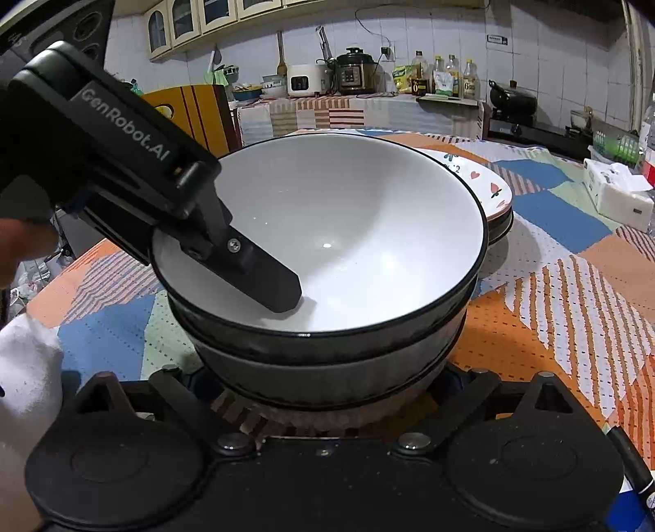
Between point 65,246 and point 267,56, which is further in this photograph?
point 267,56

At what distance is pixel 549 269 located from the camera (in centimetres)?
21.5

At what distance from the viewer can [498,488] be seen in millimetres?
38

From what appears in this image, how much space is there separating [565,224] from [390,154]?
0.29 metres

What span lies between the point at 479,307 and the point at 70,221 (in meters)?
1.50

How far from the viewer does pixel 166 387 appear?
76 millimetres

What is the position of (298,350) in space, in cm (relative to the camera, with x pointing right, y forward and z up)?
(-0.5, 6.9, -1.5)

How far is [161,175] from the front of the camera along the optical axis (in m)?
0.07

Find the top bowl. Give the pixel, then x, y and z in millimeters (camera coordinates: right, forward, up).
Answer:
(360, 228), at (20, 157, 29)

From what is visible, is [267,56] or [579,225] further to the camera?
[267,56]

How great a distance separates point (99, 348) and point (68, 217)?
1272mm

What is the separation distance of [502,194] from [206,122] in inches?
29.33

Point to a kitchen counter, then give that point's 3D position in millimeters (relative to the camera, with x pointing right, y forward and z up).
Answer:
(348, 110), at (131, 1334, 863)

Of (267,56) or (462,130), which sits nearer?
(462,130)

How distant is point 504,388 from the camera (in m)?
0.08

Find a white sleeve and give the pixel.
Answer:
(29, 368)

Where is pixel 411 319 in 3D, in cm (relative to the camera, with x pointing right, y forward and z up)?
(2.1, 7.0, -0.8)

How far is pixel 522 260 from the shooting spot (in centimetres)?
22.9

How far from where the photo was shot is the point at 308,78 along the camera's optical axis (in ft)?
4.81

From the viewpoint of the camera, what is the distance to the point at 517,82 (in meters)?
1.07
